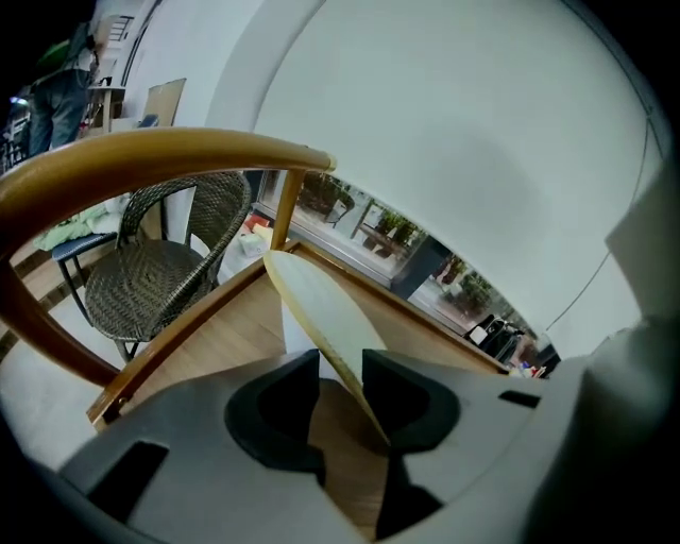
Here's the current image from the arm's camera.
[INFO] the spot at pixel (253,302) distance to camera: 148 millimeters.
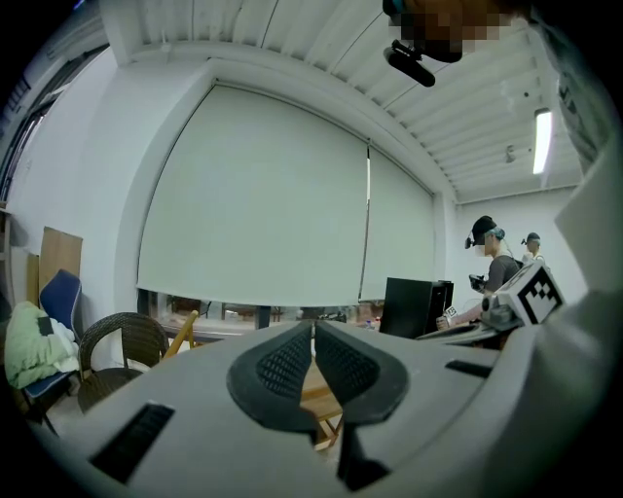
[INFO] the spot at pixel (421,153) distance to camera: 1675 millimeters.
